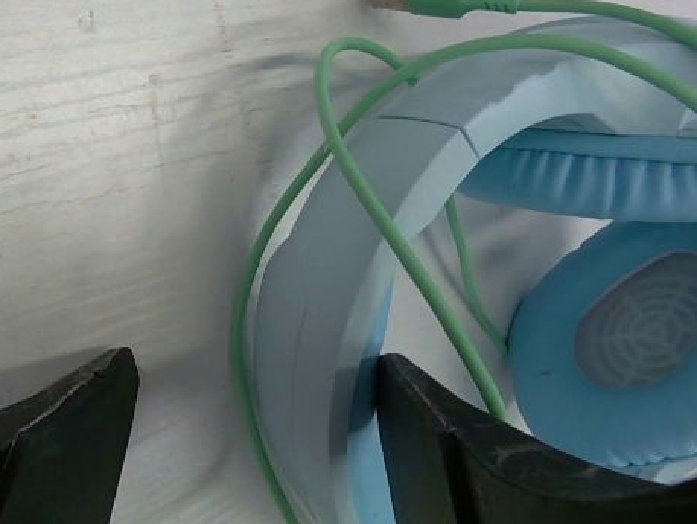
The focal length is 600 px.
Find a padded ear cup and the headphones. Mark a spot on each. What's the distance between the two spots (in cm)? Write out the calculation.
Padded ear cup: pixel (568, 172), depth ≈ 16.5 cm
Headphones: pixel (626, 118), depth ≈ 15.3 cm
Difference across the image ≈ 1.5 cm
Depth difference = 16.5 - 15.3 = 1.2 cm
Total distance = √(difference across the image² + depth difference²) = √(1.5² + 1.2²) = 1.9 cm
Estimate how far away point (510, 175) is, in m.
0.17
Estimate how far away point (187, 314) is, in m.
0.16
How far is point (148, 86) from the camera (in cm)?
14.7
